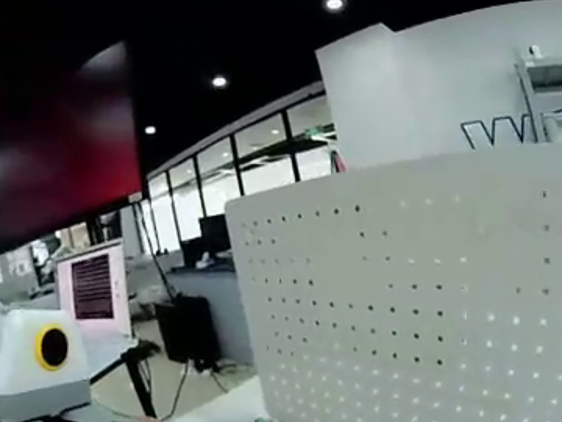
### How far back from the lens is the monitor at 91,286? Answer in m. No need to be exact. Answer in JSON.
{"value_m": 0.7}

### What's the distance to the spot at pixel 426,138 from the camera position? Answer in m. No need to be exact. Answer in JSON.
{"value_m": 2.5}

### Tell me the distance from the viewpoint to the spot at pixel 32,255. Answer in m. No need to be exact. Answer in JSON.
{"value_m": 4.0}

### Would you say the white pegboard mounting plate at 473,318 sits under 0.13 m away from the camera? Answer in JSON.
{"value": false}

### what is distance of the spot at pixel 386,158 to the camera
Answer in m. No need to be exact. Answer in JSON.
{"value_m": 2.6}

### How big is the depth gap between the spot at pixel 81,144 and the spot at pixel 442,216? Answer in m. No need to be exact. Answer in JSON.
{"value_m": 0.3}

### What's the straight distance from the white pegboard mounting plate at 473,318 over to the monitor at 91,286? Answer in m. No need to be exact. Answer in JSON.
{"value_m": 0.8}

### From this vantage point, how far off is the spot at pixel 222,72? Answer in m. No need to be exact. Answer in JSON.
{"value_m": 3.6}

